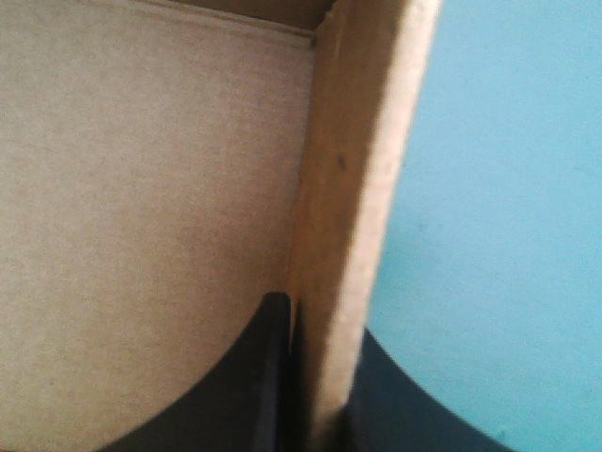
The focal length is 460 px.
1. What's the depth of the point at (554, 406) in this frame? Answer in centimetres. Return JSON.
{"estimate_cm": 17.8}
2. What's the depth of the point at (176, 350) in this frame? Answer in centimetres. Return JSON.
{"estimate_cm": 17.1}
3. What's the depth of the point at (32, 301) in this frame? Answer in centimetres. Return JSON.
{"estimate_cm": 17.1}
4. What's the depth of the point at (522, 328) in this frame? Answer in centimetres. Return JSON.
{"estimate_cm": 17.5}
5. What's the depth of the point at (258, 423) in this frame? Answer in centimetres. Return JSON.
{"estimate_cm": 6.5}
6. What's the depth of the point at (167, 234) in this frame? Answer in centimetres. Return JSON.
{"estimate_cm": 16.8}
